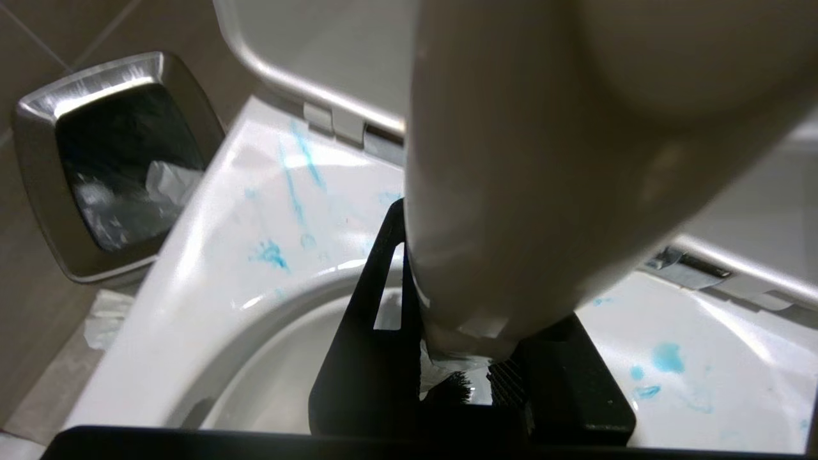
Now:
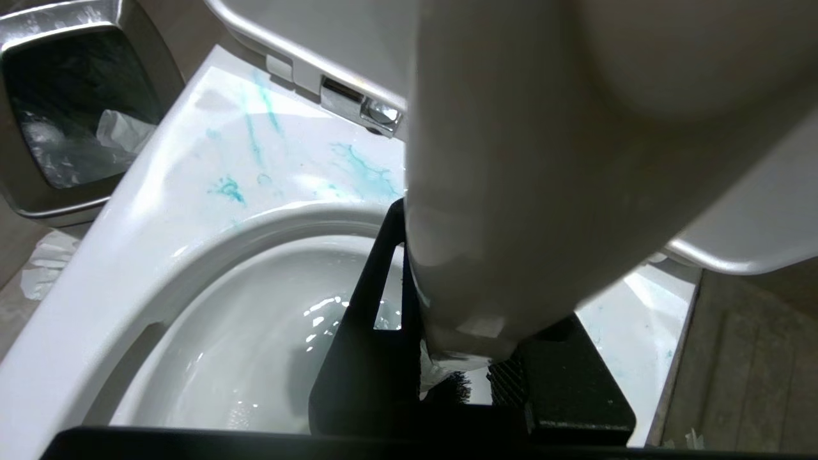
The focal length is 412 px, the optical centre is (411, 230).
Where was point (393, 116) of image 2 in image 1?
hidden
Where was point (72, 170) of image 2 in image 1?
[121, 229]
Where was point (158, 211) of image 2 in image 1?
[198, 284]
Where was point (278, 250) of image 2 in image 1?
[326, 309]
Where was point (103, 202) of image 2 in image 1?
[150, 261]
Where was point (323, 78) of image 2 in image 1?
[365, 125]
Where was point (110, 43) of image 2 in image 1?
[154, 98]
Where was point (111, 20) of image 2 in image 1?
[153, 77]
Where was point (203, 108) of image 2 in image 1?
[240, 167]
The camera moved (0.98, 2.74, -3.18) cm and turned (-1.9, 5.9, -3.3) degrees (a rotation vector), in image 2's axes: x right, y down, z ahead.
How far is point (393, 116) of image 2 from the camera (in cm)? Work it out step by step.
Match in image 1: hidden, so can't triangulate
Estimated depth ≈ 27.4 cm
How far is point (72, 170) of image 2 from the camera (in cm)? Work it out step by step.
Match in image 1: (121, 229)
Lens distortion: small
Corrected for the turn = (121, 229) rotated by (1.9, -5.9, 3.3) degrees = (53, 195)
Disparity in y = 195 − 170 = 25 px
Pixels from centre = 195 − 230 = -35 px
Depth = (focal length × move down − pixels from centre × move ahead) ÷ disparity = (412 × 2.74 − (-35) × (-3.18)) ÷ 25 = (1128.88 − 111.3) ÷ 25 = 1017.58 ÷ 25 = 40.7 cm
